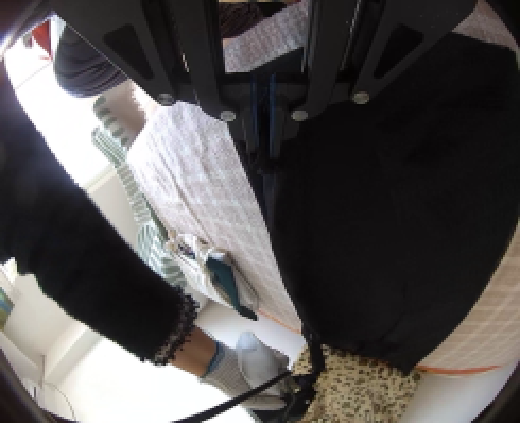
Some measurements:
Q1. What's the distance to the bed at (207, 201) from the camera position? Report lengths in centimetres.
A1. 29.3 centimeters.

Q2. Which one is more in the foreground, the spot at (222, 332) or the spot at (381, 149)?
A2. The spot at (381, 149).

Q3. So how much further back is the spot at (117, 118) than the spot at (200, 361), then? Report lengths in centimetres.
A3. 31.7 centimeters.

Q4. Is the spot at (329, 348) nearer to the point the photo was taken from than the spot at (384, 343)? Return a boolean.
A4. False

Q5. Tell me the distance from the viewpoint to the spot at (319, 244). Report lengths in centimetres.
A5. 17.5 centimeters.

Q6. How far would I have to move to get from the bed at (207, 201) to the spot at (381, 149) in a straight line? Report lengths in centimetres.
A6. 24.8 centimeters.

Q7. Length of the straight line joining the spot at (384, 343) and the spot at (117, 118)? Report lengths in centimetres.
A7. 89.9 centimeters.

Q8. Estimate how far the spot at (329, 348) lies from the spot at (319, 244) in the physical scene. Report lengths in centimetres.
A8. 43.0 centimeters.

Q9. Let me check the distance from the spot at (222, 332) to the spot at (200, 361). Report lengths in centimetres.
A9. 63.2 centimeters.

